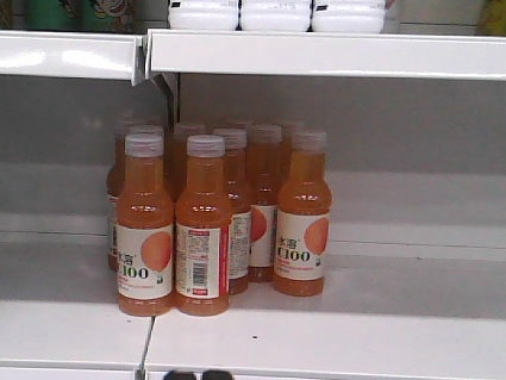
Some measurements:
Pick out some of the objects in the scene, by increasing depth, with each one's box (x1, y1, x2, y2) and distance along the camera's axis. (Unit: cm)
1. orange juice bottle: [117, 133, 174, 316], 62.1 cm
2. orange juice bottle: [175, 136, 232, 316], 62.6 cm
3. orange juice bottle: [167, 123, 206, 201], 64.8 cm
4. orange juice bottle: [213, 129, 251, 294], 67.1 cm
5. orange juice bottle: [274, 131, 332, 297], 68.7 cm
6. orange juice bottle: [248, 124, 282, 282], 71.8 cm
7. orange juice bottle: [279, 120, 305, 181], 73.0 cm
8. orange juice bottle: [106, 118, 144, 270], 74.3 cm

